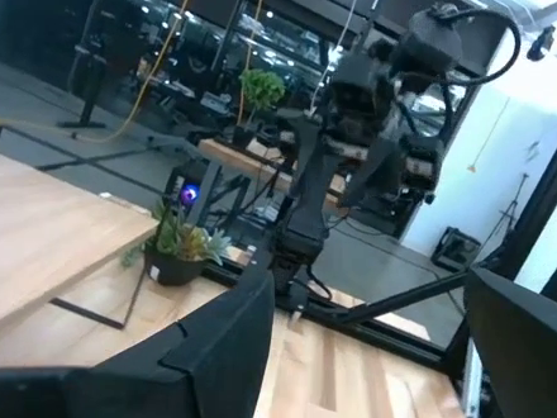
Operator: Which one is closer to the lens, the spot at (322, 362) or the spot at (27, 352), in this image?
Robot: the spot at (27, 352)
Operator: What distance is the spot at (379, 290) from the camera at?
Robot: 3.10m
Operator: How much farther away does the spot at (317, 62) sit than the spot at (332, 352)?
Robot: 3.29m
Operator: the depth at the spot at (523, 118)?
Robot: 4.16m
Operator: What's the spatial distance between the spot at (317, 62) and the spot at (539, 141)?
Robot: 2.59m
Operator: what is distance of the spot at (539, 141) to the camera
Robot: 4.18m
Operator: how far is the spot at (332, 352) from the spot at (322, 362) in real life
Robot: 0.04m
